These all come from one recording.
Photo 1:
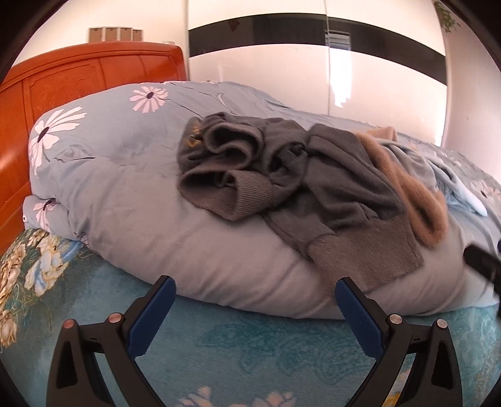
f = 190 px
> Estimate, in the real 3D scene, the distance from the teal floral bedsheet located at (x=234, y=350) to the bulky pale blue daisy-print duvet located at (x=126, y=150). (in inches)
As the crow flies, the teal floral bedsheet located at (x=234, y=350) to the bulky pale blue daisy-print duvet located at (x=126, y=150) is 22 inches.
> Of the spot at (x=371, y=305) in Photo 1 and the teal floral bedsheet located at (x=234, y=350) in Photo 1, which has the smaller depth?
In the depth comparison of the spot at (x=371, y=305) in Photo 1 and the teal floral bedsheet located at (x=234, y=350) in Photo 1, the closer one is the spot at (x=371, y=305) in Photo 1.
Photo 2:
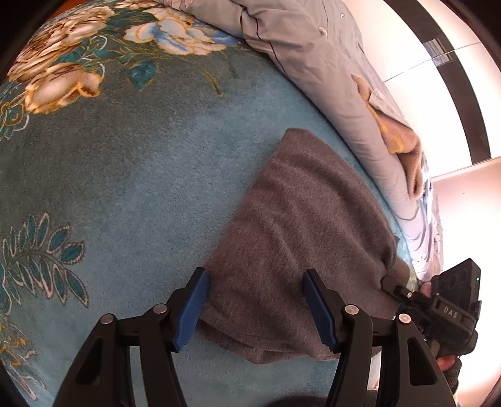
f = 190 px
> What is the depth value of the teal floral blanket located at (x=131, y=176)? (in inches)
The teal floral blanket located at (x=131, y=176) sits 5 inches from the camera.
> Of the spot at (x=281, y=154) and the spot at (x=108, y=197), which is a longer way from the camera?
Of the spot at (x=281, y=154) and the spot at (x=108, y=197), the one sitting further away is the spot at (x=281, y=154).
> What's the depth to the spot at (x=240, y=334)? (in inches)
Looking through the camera, the spot at (x=240, y=334) is about 4 inches away.
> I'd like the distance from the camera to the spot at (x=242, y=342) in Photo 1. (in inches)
From where the picture was taken, the spot at (x=242, y=342) in Photo 1 is about 5 inches away.
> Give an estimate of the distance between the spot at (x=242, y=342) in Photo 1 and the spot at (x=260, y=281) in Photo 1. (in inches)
Straight-line distance, the spot at (x=242, y=342) in Photo 1 to the spot at (x=260, y=281) in Photo 1: 2 inches.
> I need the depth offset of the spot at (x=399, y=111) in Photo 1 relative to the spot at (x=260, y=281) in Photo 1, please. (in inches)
Taking the spot at (x=260, y=281) in Photo 1 as the reference, the spot at (x=399, y=111) in Photo 1 is farther away by 38 inches.
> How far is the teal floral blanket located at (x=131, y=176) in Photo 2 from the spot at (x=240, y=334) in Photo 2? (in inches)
The 3D distance between the teal floral blanket located at (x=131, y=176) in Photo 2 and the spot at (x=240, y=334) in Photo 2 comes to 6 inches.
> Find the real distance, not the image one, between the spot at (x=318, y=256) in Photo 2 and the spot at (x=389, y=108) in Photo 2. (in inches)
In the real scene, the spot at (x=318, y=256) in Photo 2 and the spot at (x=389, y=108) in Photo 2 are separated by 19 inches, point to point.
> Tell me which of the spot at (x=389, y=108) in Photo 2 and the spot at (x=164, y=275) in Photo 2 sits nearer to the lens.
Of the spot at (x=389, y=108) in Photo 2 and the spot at (x=164, y=275) in Photo 2, the camera is closer to the spot at (x=164, y=275) in Photo 2.
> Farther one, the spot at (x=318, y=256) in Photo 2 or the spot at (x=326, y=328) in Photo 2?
Between the spot at (x=326, y=328) in Photo 2 and the spot at (x=318, y=256) in Photo 2, the one that lies farther from the camera is the spot at (x=318, y=256) in Photo 2.
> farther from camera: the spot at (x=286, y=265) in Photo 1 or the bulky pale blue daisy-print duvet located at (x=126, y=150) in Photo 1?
Measured from the camera, the farther of the spot at (x=286, y=265) in Photo 1 and the bulky pale blue daisy-print duvet located at (x=126, y=150) in Photo 1 is the bulky pale blue daisy-print duvet located at (x=126, y=150) in Photo 1.
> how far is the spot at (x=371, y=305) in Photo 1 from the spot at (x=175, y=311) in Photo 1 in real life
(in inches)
The vector from the spot at (x=175, y=311) in Photo 1 to the spot at (x=371, y=305) in Photo 1 has a length of 6 inches.
